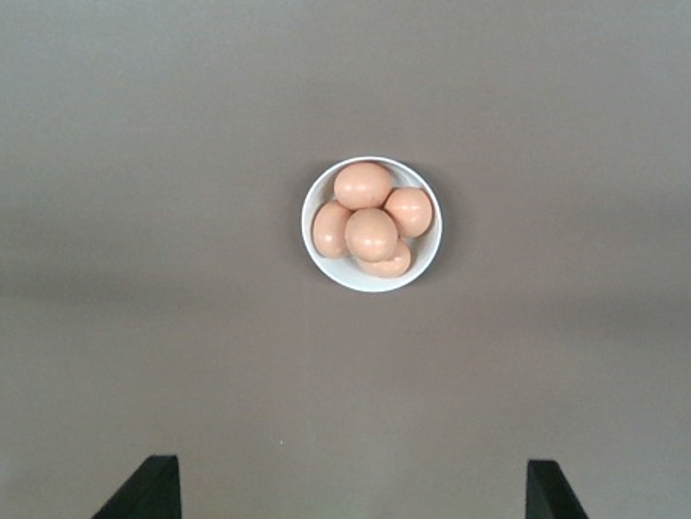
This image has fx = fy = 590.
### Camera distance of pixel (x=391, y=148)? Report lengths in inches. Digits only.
20.6

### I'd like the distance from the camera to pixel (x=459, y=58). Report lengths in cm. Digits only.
49.1

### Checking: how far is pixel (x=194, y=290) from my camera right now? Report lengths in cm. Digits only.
59.6

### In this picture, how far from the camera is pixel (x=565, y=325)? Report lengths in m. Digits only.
0.555

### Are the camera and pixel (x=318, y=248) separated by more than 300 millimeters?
Yes

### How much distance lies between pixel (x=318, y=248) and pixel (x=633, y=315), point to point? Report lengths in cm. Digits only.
30.7

